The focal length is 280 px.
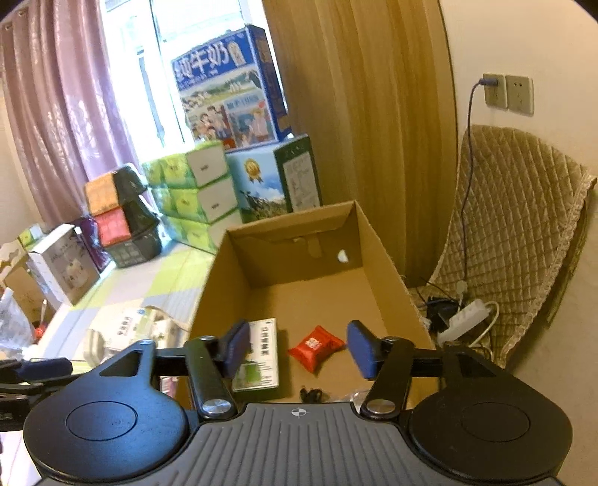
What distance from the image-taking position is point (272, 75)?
0.517 meters

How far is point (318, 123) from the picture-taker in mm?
654

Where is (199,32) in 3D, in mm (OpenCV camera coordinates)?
(-840, -1926, 1692)

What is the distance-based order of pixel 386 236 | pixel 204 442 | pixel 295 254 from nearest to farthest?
pixel 204 442 → pixel 295 254 → pixel 386 236

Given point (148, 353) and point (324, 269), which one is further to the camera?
point (324, 269)

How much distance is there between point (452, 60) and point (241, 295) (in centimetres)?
83.6

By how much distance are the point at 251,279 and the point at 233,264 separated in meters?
0.066

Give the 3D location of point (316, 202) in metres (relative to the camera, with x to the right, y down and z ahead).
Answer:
(0.043, -0.135, 0.657)

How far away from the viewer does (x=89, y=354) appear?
36.4cm

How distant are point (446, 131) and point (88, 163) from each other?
182.8 centimetres

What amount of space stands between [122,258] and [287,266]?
0.504m

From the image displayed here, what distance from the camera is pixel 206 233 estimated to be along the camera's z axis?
0.593m

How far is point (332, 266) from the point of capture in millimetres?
479

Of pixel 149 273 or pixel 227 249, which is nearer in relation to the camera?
pixel 227 249

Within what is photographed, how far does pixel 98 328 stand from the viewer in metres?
0.495

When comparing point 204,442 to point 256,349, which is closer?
point 204,442

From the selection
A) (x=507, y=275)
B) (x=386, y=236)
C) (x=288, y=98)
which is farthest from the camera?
(x=386, y=236)

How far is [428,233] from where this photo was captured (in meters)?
0.876

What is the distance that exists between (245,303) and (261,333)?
0.312 feet

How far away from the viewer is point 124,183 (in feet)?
1.916

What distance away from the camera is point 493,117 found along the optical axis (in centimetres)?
51.3

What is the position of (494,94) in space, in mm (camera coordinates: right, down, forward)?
(479, -402, 468)

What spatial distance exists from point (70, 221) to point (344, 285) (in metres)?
2.001
